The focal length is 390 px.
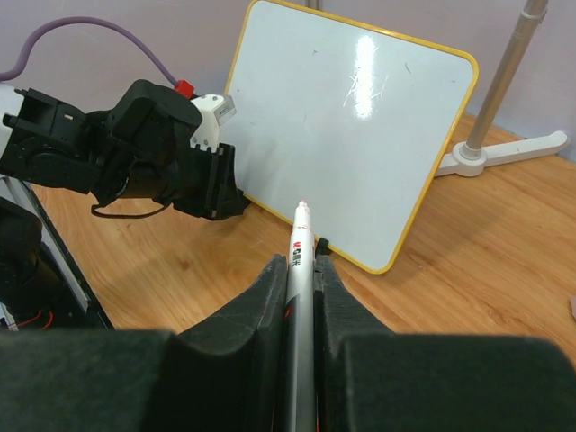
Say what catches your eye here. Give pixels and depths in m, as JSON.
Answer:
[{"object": "marker", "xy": [299, 229], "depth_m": 0.156}]

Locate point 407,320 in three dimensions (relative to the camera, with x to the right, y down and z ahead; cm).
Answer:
(14.8, 13.0, 46.7)

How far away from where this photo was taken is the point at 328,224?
0.516m

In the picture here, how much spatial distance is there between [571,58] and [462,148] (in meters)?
0.213

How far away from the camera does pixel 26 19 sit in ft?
2.032

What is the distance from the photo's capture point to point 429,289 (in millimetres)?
492

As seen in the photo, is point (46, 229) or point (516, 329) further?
point (46, 229)

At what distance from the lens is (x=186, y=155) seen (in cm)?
42.0

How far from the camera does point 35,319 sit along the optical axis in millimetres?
511

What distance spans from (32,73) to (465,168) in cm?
72.5

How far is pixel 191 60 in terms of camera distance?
0.819 m

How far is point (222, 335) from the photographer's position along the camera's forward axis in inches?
2.94

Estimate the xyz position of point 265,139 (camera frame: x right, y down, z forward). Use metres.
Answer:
(-0.031, -0.112, 0.566)

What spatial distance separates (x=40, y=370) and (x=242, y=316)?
5.5 cm

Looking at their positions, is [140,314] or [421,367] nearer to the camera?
[421,367]

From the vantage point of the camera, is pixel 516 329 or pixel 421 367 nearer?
pixel 421 367

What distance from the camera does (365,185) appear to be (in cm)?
47.9

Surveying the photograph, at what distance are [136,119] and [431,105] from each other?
30.7cm
